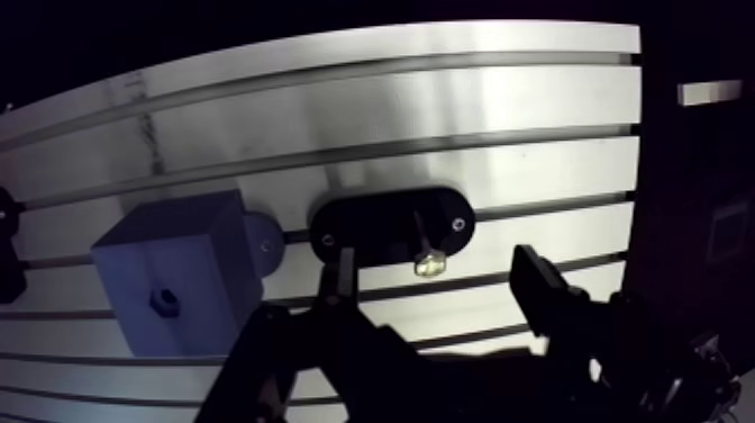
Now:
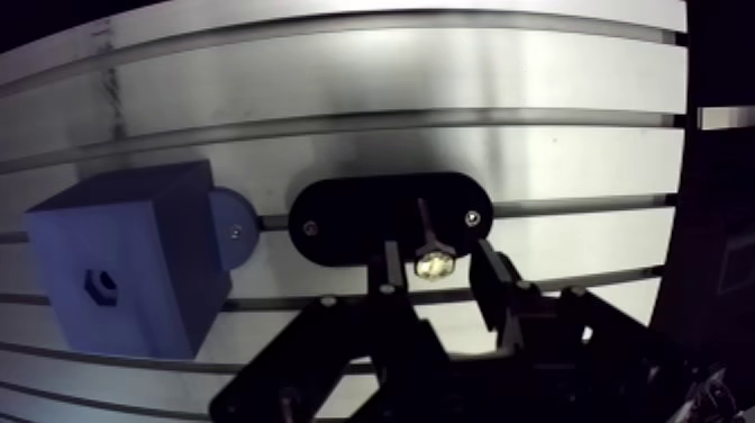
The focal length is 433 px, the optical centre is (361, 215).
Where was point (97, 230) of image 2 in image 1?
[161, 258]
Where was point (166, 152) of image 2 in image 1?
[201, 184]
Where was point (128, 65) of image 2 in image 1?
[163, 112]
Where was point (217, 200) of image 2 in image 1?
[249, 222]
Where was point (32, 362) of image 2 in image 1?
[78, 370]
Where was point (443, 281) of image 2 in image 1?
[437, 275]
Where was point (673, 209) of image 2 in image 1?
[632, 204]
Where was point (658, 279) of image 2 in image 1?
[623, 263]
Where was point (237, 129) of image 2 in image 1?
[261, 162]
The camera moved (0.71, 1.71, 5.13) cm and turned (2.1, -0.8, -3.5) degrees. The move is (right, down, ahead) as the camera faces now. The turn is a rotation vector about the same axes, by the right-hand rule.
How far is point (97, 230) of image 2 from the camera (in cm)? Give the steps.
Same point in image 1: (161, 258)
Lens distortion: too large to triangulate
Depth ≈ 15.2 cm
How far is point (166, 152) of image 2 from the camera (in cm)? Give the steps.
Same point in image 1: (201, 184)
Lens distortion: too large to triangulate
Depth ≈ 21.3 cm
